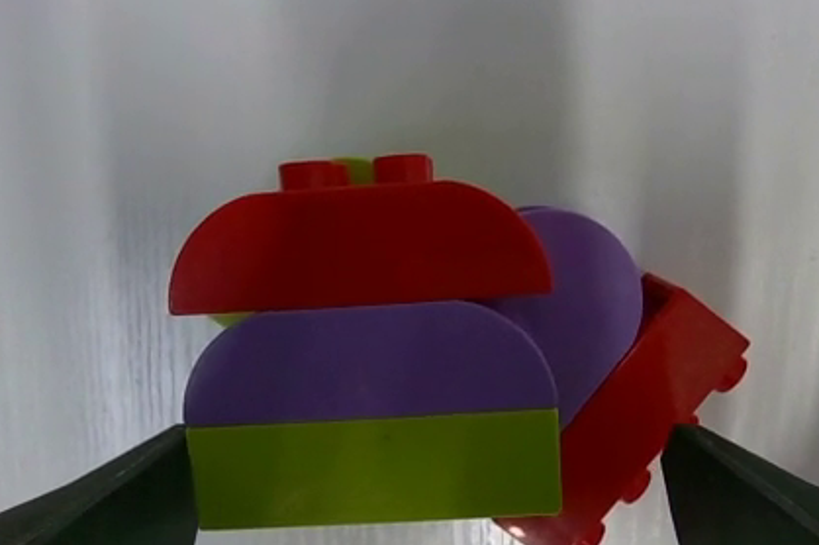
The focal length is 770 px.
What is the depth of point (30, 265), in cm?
18.8
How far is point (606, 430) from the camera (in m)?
0.160
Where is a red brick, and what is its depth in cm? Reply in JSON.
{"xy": [629, 428], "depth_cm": 15.9}
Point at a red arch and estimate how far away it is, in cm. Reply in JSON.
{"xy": [361, 247], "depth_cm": 12.4}
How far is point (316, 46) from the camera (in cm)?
17.6
